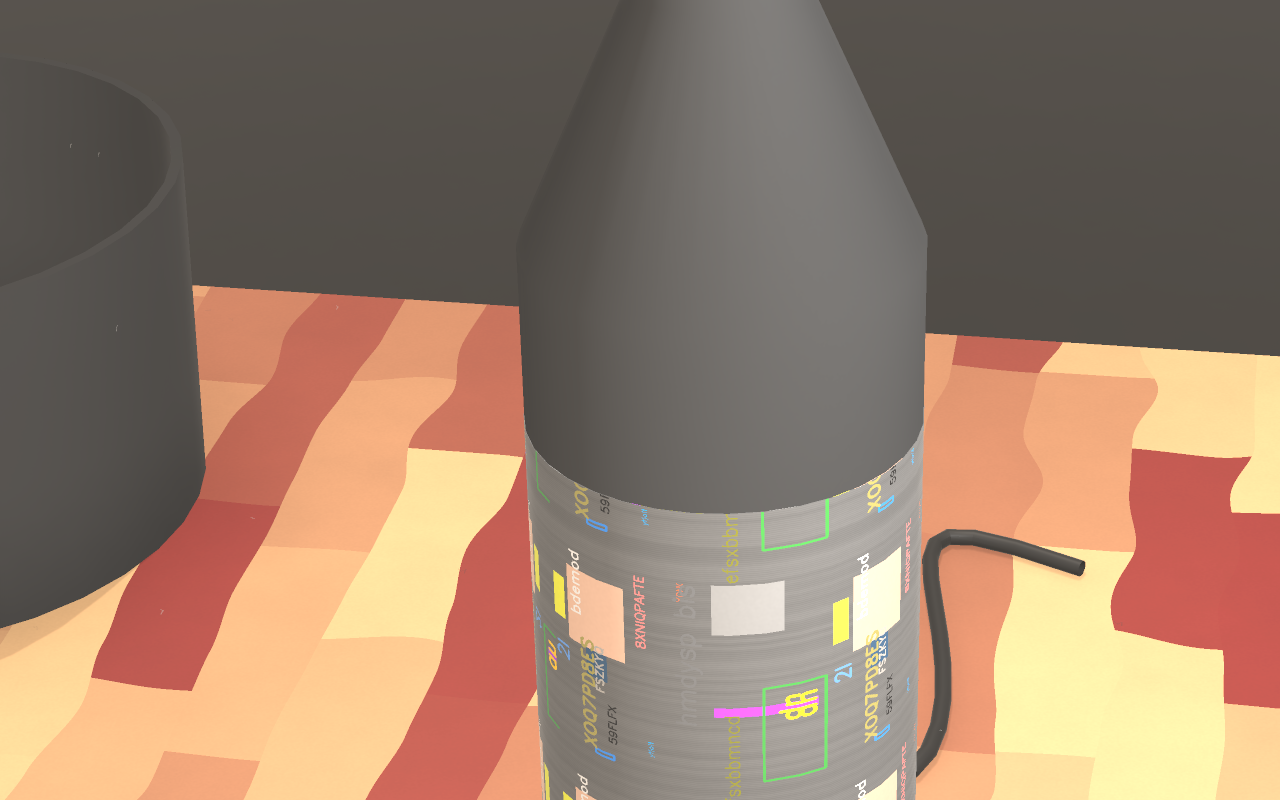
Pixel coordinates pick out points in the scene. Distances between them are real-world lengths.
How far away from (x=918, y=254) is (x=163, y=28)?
8.043ft

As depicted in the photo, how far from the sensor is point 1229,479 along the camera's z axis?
0.870 meters

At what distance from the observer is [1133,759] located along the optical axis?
29.85 inches

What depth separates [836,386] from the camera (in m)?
0.566

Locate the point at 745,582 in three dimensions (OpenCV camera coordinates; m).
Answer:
(0.019, 0.033, 0.580)

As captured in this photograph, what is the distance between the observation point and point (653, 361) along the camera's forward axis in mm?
560

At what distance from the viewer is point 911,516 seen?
600mm

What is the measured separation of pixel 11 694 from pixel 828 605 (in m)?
0.283

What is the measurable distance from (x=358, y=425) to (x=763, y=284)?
0.369m

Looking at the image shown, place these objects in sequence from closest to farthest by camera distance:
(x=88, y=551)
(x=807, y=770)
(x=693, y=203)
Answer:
(x=693, y=203), (x=807, y=770), (x=88, y=551)

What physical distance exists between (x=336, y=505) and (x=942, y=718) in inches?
7.56

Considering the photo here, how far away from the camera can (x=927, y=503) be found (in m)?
0.863

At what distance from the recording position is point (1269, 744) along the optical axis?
2.501ft

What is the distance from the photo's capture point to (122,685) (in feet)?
2.612

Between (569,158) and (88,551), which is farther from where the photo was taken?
(88,551)

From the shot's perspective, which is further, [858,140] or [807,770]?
[807,770]

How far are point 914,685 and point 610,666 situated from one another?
6.5 centimetres

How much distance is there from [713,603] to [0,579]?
29.1 cm

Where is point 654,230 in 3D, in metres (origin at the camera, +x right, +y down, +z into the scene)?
(0.003, -0.030, 0.556)

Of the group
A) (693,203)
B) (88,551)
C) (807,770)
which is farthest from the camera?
(88,551)

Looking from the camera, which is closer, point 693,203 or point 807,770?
point 693,203

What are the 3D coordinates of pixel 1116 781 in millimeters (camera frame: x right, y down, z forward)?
(112, 90, 751)

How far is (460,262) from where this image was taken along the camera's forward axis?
252.2 cm
